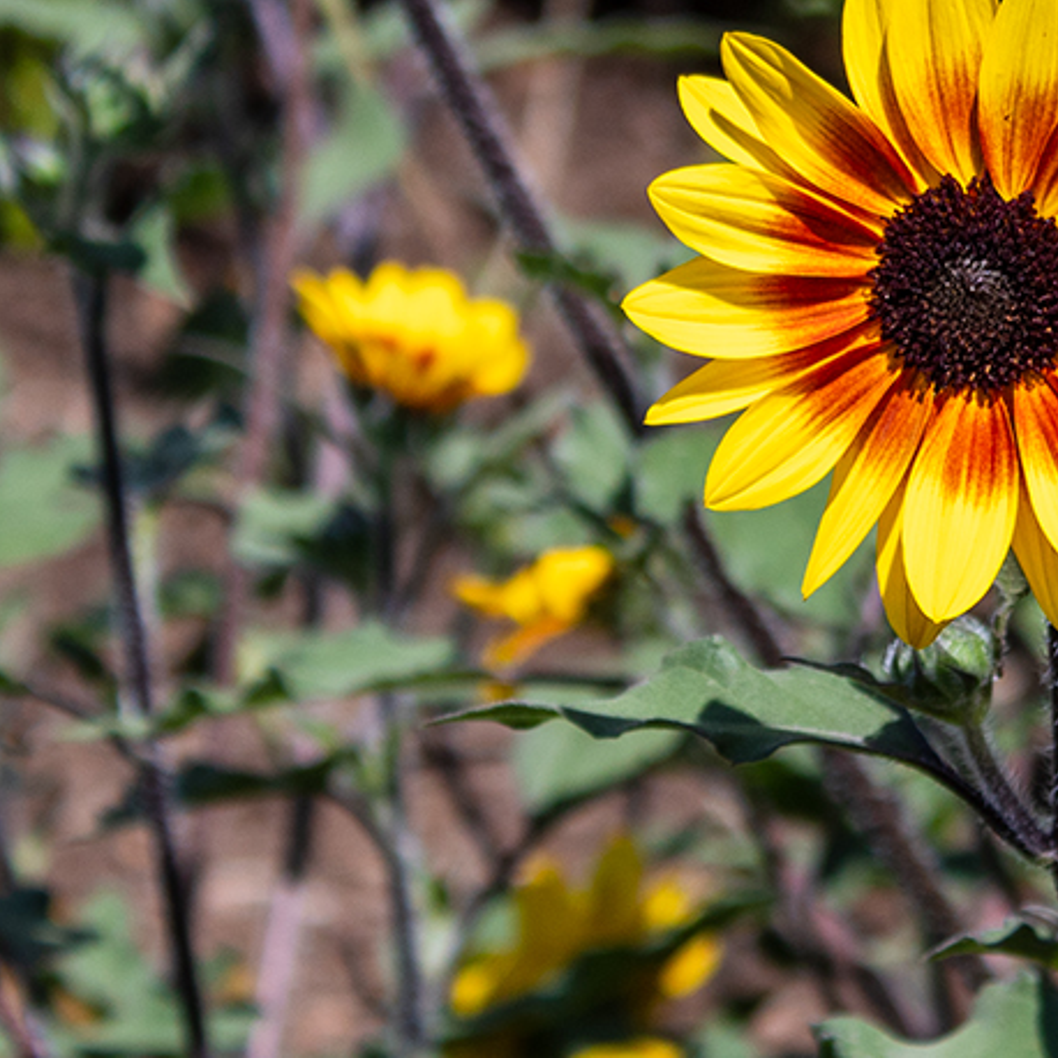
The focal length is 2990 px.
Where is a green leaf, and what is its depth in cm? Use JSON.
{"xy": [756, 708], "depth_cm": 40.5}
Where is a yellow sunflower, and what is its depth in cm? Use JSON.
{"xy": [978, 289], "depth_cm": 40.9}
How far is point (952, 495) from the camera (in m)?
0.403
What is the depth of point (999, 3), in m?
0.411
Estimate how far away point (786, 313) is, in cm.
41.8
